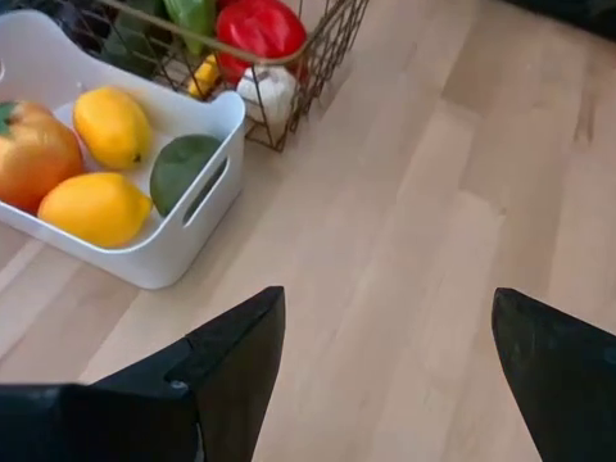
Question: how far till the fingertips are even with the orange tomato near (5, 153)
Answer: About 16.5 centimeters

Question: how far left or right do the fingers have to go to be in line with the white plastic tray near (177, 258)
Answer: 11.8 centimeters left

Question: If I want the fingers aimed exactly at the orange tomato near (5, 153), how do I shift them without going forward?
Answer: 22.2 centimeters left, 1.5 centimeters up

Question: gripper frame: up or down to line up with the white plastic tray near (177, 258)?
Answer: Down

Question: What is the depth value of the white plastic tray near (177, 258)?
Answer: About 27.6 centimeters

